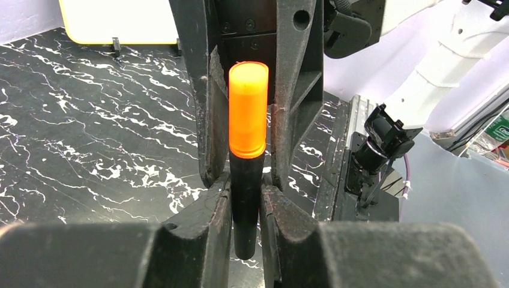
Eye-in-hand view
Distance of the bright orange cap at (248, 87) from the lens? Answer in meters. About 0.093 m.
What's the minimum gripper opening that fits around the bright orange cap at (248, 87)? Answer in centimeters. About 1.4 cm.
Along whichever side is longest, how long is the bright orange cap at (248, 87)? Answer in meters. About 0.039 m.
